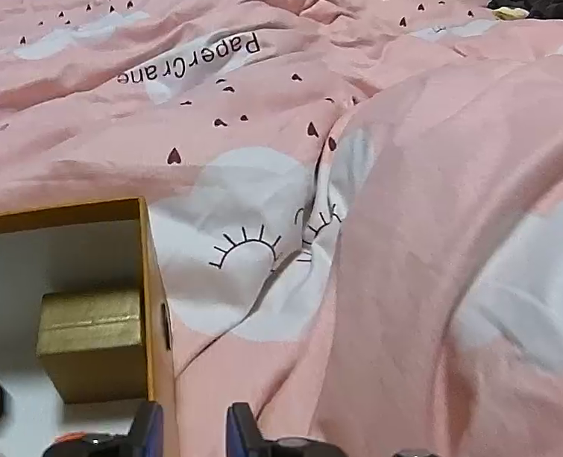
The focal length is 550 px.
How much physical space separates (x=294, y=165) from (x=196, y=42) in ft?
0.92

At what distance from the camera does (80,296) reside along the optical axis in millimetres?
299

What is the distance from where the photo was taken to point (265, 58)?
60.1cm

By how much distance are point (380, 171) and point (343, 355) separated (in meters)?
0.12

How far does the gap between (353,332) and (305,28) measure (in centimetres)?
50.1

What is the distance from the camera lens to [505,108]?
31.0 centimetres

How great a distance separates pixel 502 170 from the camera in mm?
268

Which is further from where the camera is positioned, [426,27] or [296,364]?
[426,27]

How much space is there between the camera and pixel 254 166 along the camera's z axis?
40.0 cm

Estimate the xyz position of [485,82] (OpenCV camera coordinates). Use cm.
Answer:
(14.0, -10.0, 35.2)

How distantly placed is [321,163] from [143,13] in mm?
414

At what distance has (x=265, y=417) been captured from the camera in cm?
30.5

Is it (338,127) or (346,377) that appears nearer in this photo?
(346,377)

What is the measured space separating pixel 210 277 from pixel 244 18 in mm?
396

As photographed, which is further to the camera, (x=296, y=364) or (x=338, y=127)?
(x=338, y=127)

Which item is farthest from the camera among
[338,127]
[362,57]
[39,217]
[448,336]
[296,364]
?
[362,57]

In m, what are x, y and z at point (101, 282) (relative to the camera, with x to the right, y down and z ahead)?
(-0.103, 0.031, 0.307)

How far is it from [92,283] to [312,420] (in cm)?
14.6

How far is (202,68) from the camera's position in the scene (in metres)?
0.60

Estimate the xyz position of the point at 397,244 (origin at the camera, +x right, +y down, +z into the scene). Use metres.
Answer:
(0.060, 0.007, 0.286)

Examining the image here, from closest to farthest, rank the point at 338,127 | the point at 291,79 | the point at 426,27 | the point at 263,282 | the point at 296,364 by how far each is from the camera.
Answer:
1. the point at 296,364
2. the point at 263,282
3. the point at 338,127
4. the point at 291,79
5. the point at 426,27

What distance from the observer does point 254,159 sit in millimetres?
404

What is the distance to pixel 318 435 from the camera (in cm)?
27.7
